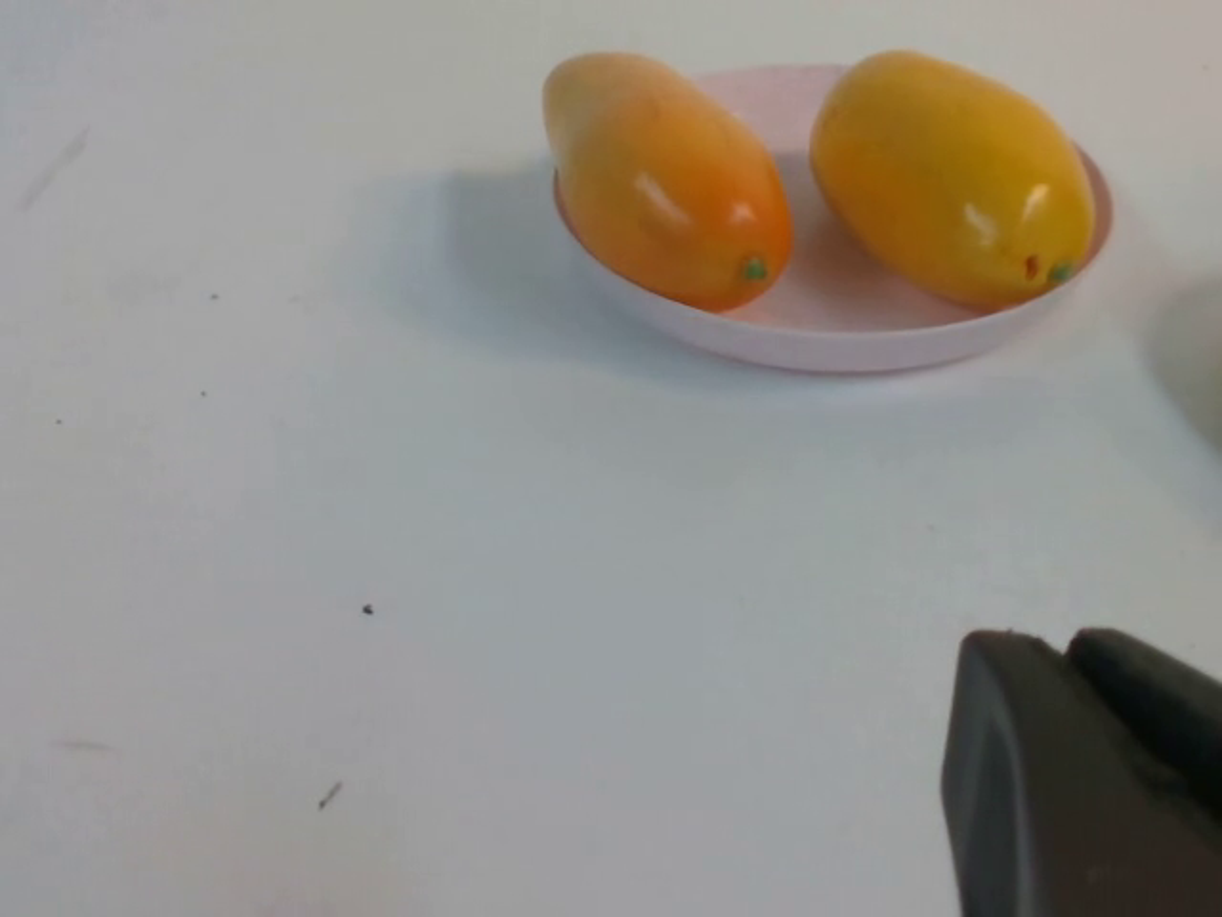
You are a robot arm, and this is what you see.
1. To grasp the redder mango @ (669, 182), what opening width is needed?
2.4 inches or so.
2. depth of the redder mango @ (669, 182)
Somewhere near 13.0 inches.
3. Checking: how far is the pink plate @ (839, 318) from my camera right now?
Close to 14.5 inches.
